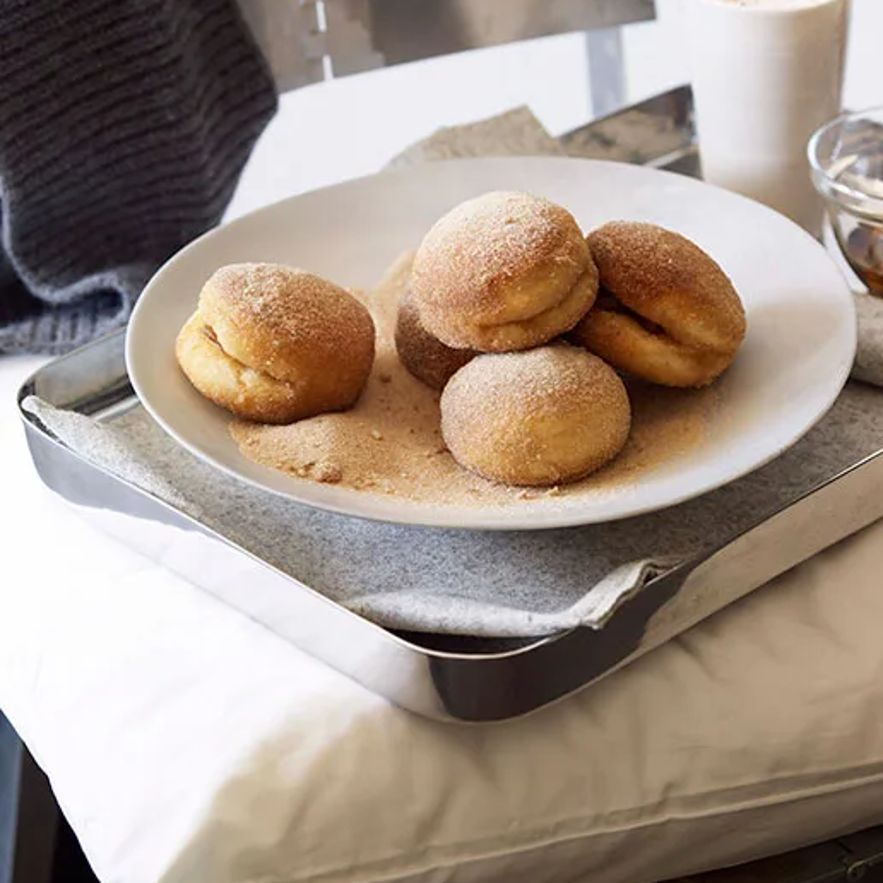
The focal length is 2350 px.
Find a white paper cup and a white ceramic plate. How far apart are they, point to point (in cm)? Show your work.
White paper cup: pixel (767, 77), depth ≈ 105.7 cm
White ceramic plate: pixel (594, 194), depth ≈ 97.2 cm
Offset in the image plane ≈ 9.7 cm
Depth offset = 105.7 − 97.2 = 8.5 cm
Distance = √(offset in the image plane² + depth offset²) = √(9.7² + 8.5²) = 12.9 cm
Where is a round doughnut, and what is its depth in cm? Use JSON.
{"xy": [276, 343], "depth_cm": 84.7}
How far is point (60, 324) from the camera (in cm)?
107.4
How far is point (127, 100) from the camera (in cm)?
106.5
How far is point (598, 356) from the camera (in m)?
0.85
